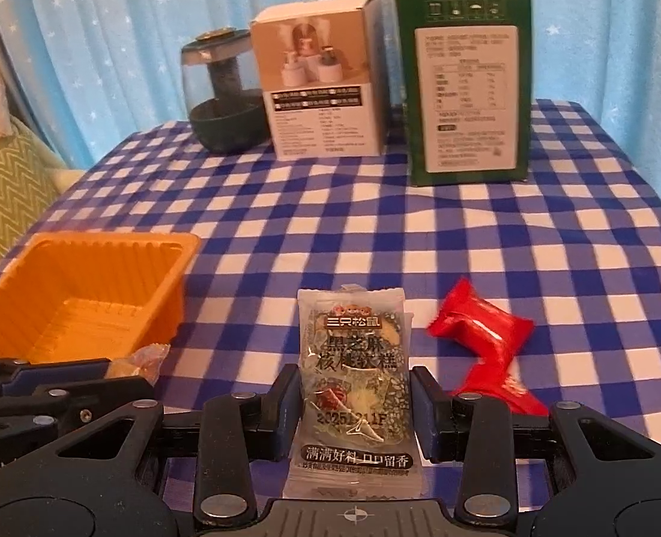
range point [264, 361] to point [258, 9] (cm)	68.7
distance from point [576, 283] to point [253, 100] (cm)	46.1
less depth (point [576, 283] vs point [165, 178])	point [576, 283]
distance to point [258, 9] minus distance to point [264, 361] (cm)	40.9
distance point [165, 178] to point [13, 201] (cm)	79.6
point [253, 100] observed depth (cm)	57.5
